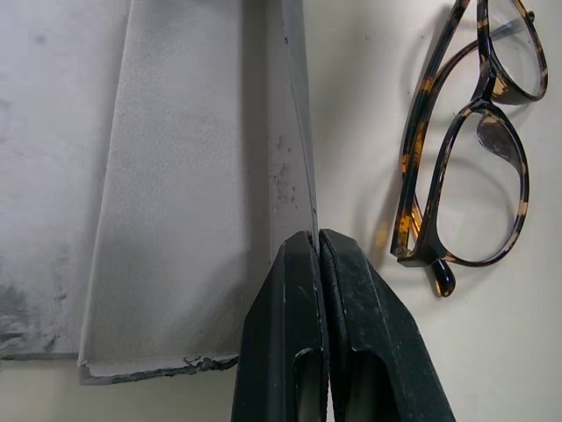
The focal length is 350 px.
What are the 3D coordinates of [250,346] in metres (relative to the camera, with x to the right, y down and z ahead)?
(-0.006, 0.024, 0.060)

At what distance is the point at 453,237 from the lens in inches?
5.11

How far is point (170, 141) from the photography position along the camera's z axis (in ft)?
0.36

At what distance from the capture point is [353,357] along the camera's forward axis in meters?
0.06

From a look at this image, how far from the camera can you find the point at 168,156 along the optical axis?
109mm

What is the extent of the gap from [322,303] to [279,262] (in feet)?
0.05

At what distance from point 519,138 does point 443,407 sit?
0.13m

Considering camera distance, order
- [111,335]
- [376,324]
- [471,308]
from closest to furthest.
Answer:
[376,324] < [111,335] < [471,308]

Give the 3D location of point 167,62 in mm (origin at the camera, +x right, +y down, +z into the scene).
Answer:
(-40, -52, 119)

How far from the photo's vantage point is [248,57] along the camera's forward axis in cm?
13.0

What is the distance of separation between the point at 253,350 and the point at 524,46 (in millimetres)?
180

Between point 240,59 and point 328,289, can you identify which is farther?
point 240,59

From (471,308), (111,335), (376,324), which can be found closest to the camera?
(376,324)

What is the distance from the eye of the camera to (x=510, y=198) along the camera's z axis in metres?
0.14

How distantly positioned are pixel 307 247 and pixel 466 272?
7.7cm

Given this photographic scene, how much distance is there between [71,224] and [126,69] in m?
0.06

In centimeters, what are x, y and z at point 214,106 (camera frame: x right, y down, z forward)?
(-2.4, -3.7, 12.0)

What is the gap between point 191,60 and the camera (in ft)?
0.40

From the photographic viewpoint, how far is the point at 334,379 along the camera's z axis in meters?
0.06

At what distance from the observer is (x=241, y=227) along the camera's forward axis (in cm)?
10.8

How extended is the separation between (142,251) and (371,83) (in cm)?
11.6

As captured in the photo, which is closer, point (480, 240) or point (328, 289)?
point (328, 289)
